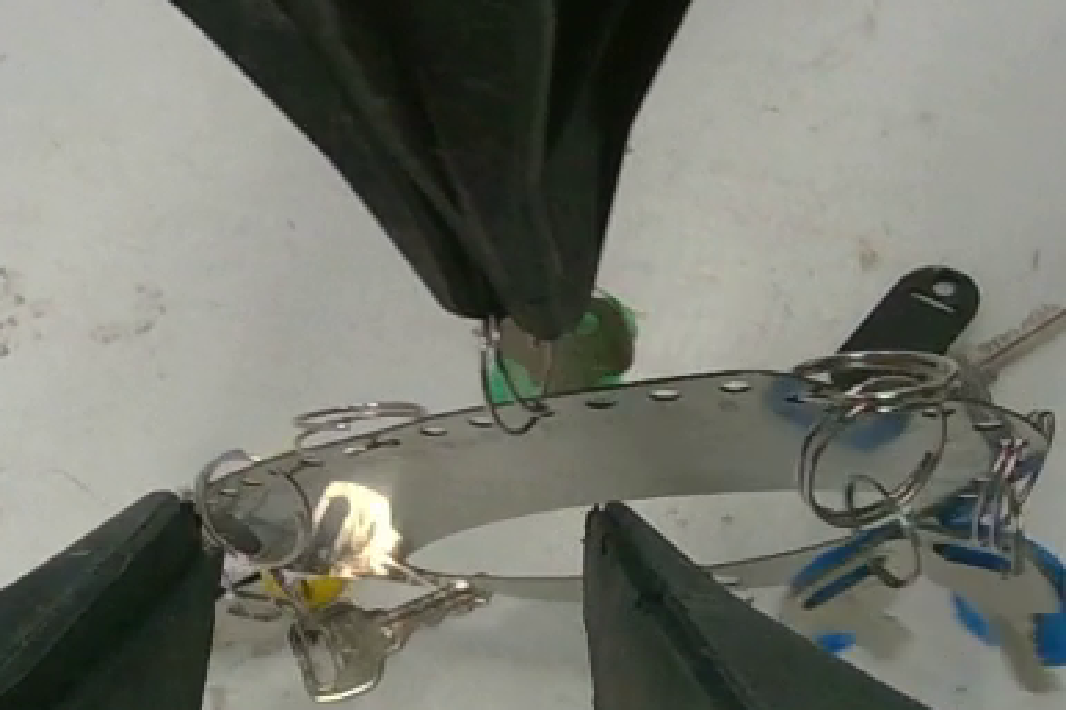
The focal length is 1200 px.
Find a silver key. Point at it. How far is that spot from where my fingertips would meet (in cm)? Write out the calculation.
Where the fingertips would meet: pixel (388, 521), depth ≈ 14.9 cm
Silver key: pixel (343, 639), depth ≈ 29.9 cm
Ahead = object depth - fingertip depth = 29.9 - 14.9 = 15.0 cm
Right of the fingertips ≈ -1.6 cm
Down from the fingertips ≈ 4.7 cm
Distance = √(ahead² + right² + down²) = √(15.0² + (-1.6)² + 4.7²) = 15.8 cm
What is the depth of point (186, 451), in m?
0.341
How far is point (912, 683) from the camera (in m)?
0.267
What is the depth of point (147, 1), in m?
0.458
